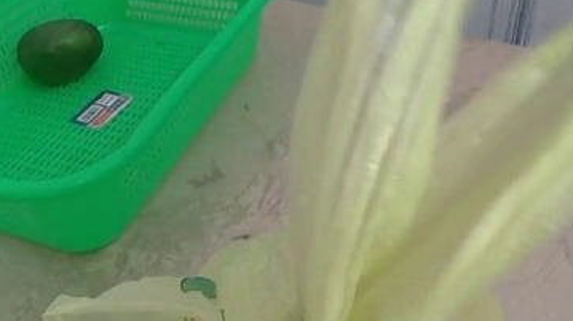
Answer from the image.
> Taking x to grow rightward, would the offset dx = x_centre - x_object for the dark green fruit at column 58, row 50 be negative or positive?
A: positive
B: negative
A
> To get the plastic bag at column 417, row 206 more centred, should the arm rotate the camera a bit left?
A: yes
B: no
B
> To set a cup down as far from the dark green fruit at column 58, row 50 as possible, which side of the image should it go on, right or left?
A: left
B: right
B
